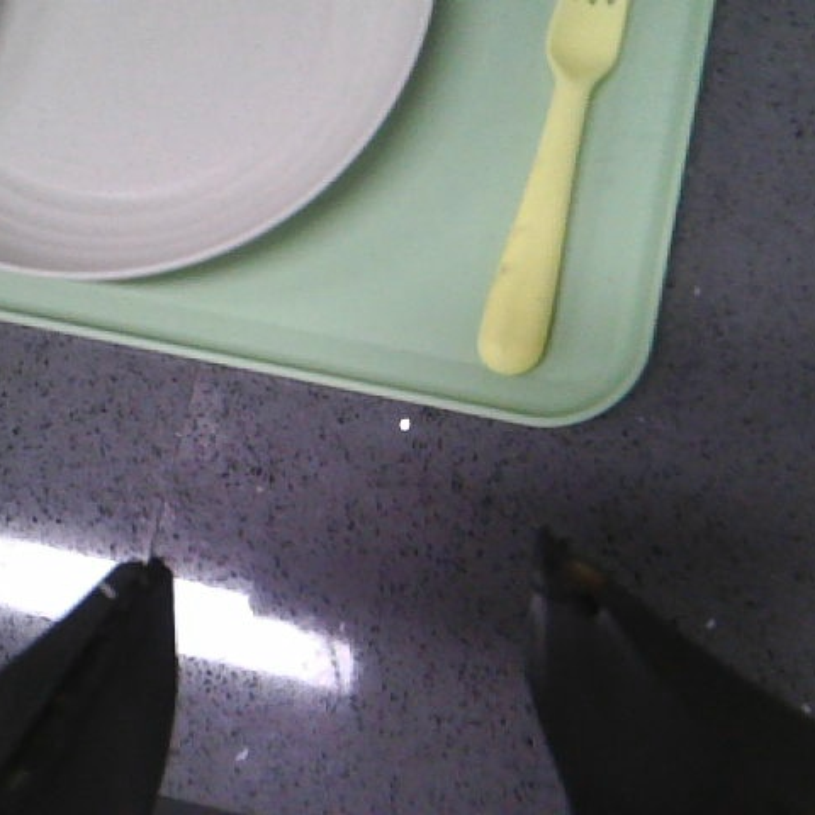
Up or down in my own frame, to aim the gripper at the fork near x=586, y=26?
up
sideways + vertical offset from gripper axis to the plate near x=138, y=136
left by 7.4 cm and up by 4.9 cm
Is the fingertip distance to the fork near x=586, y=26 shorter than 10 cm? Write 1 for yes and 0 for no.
0
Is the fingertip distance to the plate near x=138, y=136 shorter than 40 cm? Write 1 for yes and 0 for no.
1
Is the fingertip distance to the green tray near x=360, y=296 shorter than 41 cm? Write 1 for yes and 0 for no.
1
